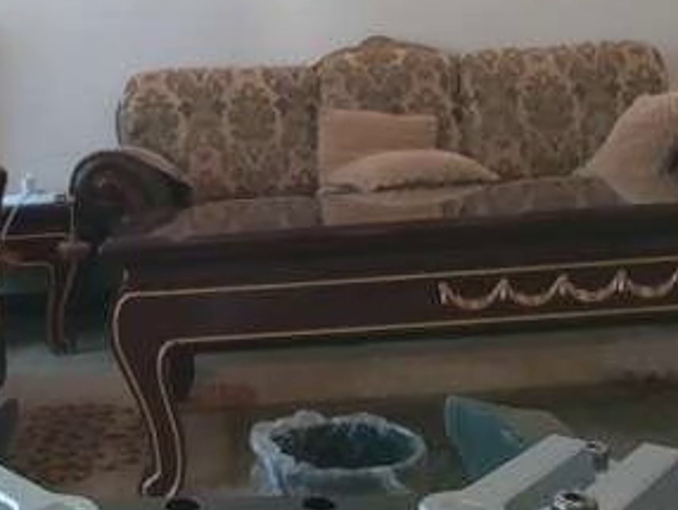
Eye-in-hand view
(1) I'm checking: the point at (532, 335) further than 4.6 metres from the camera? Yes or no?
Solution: No.
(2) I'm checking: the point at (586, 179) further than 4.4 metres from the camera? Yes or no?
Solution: No.
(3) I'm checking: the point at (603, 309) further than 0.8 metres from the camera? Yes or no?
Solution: Yes.
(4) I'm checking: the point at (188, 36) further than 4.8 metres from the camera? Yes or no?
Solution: No.
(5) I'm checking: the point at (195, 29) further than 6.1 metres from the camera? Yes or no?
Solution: No.
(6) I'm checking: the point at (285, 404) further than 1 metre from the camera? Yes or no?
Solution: Yes.
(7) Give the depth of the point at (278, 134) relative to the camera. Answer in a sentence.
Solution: From the lens, the point at (278, 134) is about 3.52 metres away.
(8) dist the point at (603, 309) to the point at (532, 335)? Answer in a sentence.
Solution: The point at (532, 335) lies at a distance from the point at (603, 309) of about 1.11 metres.
